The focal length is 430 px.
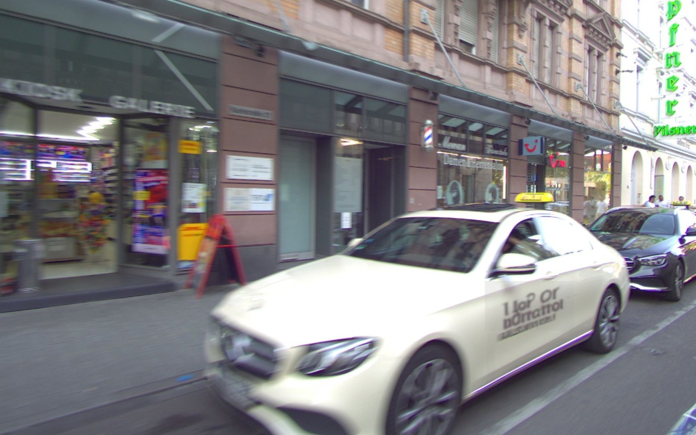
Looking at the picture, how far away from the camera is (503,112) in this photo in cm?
1208

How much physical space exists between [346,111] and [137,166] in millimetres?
4052

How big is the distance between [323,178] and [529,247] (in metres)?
5.07

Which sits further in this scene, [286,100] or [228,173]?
[286,100]

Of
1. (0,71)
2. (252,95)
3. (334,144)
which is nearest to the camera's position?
(0,71)

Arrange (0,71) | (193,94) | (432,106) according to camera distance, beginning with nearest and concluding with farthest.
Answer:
(0,71) < (193,94) < (432,106)

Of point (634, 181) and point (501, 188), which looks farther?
point (634, 181)

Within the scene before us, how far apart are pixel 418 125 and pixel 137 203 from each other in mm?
5924

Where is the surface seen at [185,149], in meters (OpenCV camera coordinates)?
(-2.40, -0.97, 6.37)

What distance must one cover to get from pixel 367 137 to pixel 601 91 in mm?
13895

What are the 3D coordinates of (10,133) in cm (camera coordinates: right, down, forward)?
(-886, -212, 1134)

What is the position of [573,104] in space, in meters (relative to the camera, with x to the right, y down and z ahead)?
(8.06, -3.87, 15.33)

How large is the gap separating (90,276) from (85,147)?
8.79m

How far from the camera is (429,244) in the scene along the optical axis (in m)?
4.83

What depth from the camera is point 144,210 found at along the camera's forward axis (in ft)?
21.7

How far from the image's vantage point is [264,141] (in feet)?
23.4

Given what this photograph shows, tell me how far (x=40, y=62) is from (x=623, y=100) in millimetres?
20302

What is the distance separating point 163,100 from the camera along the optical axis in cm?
608

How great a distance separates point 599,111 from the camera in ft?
56.4

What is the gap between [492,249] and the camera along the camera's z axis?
4.07m

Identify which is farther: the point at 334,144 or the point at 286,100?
the point at 334,144

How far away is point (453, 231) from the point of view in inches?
184

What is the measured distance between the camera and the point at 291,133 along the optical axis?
812cm
